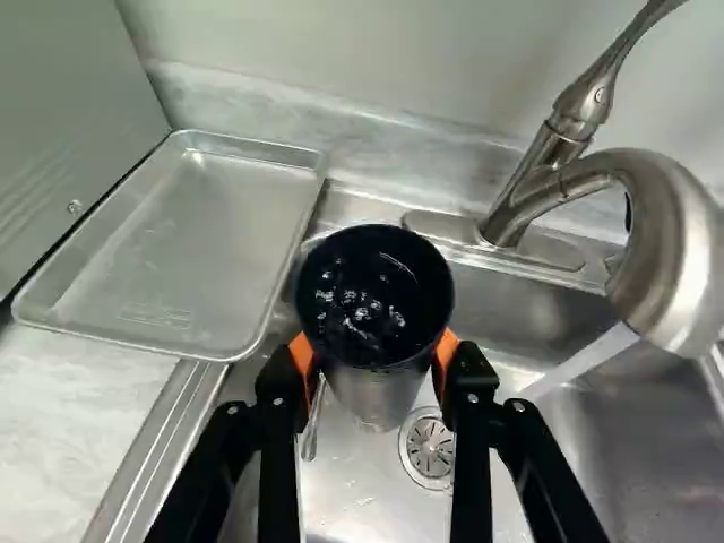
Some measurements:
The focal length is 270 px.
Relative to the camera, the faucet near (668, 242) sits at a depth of 12 centimeters.
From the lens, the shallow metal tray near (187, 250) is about 31 centimeters away.
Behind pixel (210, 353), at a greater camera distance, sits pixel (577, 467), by 17 centimeters.
